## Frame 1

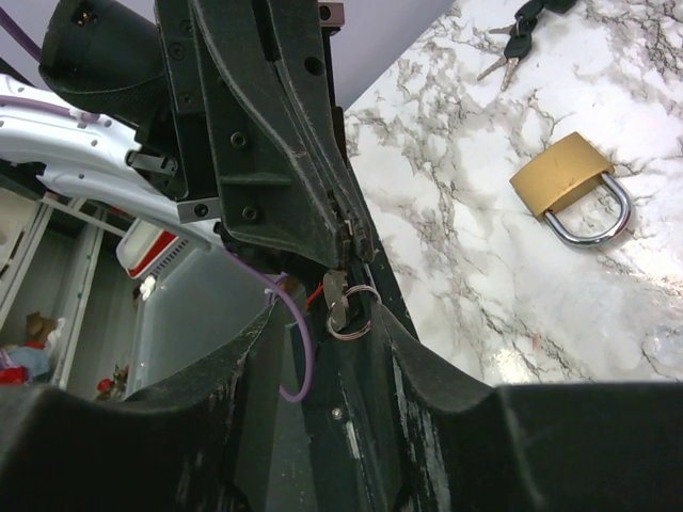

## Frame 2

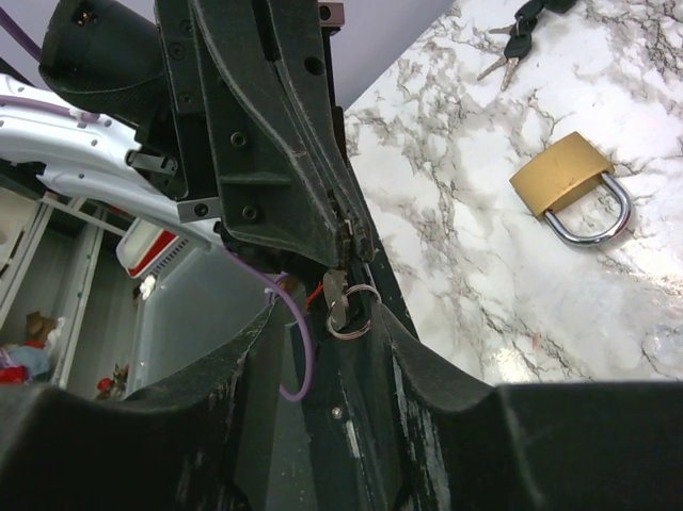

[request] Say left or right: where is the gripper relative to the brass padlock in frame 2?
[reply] left
